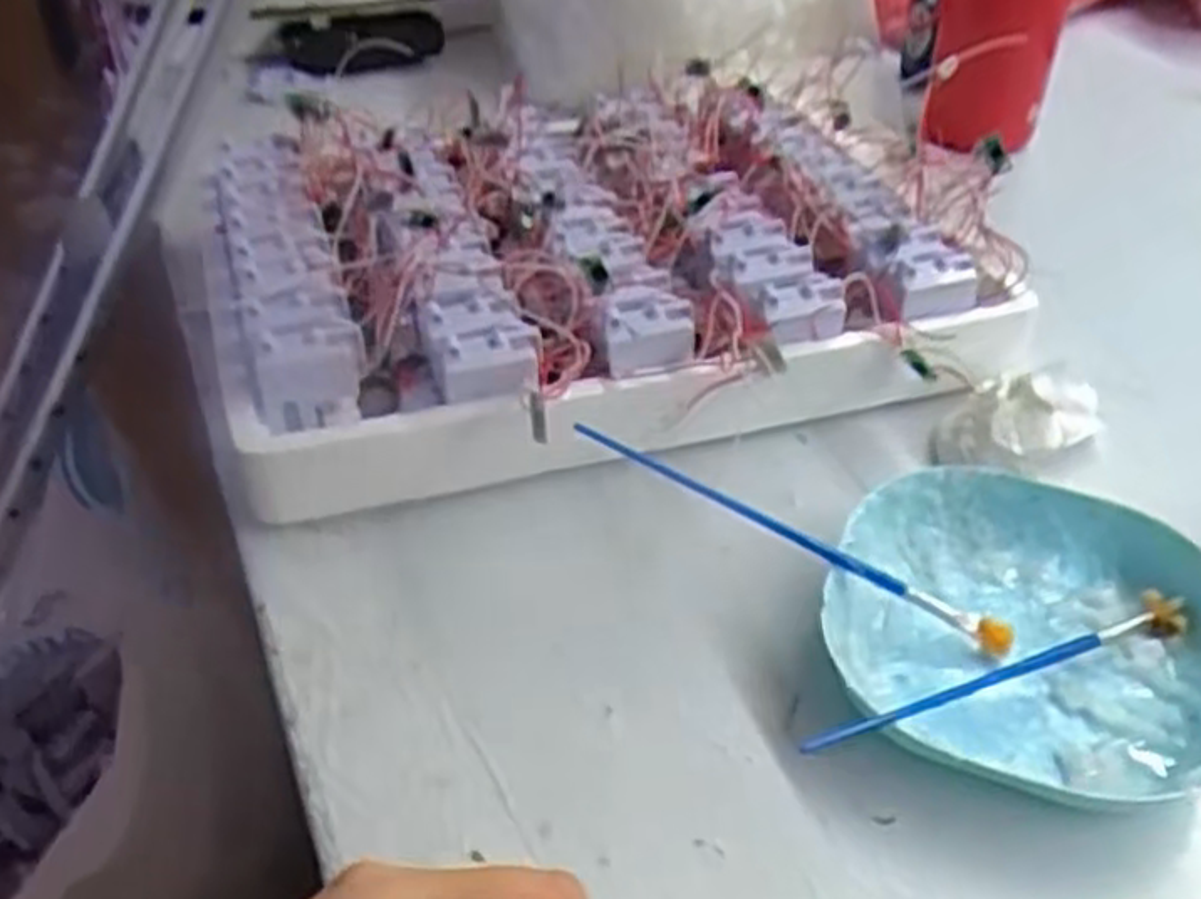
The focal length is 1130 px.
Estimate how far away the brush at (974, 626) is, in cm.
38.8
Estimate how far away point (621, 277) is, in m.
0.496
